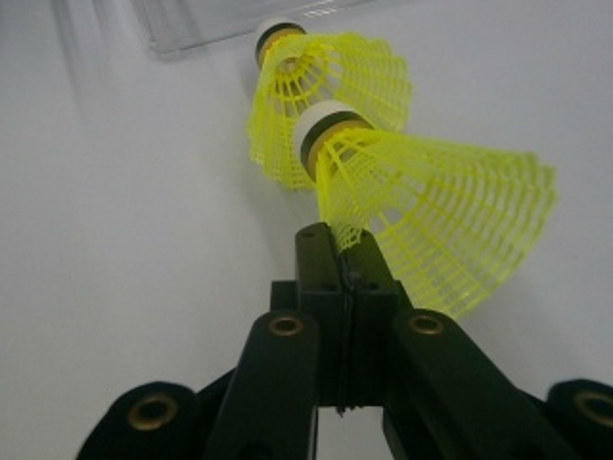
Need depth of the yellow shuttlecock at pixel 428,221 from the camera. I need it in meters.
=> About 0.164 m.
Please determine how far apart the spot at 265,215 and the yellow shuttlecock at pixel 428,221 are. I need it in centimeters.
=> About 6.5 cm.
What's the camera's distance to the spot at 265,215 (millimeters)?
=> About 172 mm.
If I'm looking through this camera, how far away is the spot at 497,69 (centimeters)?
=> About 21.5 cm.
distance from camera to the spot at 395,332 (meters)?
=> About 0.072 m.
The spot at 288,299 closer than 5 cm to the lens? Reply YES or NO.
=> NO.
